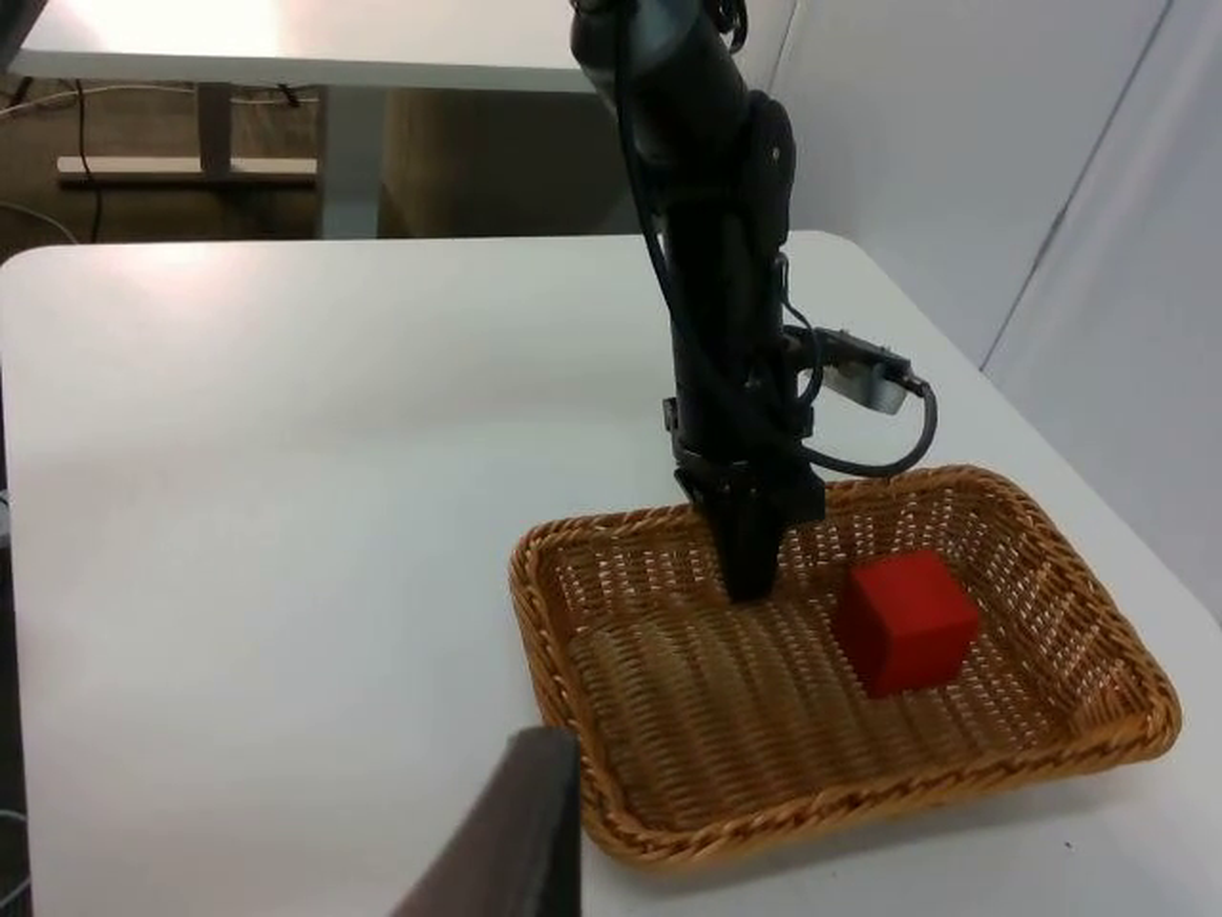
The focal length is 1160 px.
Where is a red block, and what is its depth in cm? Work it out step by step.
Pixel: (905, 625)
Opposite edges: (841, 641), (973, 604)
Size in pixels = √((973 - 841)² + (641 - 604)²) = 137 px
Physical size ≈ 7.1 cm
Distance = focal length · physical size / size in pixels = 1160 · 7.1 / 137 = 60.1 cm
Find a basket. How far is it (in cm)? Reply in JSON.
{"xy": [732, 734], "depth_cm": 58.6}
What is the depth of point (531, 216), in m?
1.551
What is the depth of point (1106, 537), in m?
0.802
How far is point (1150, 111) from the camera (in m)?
0.761
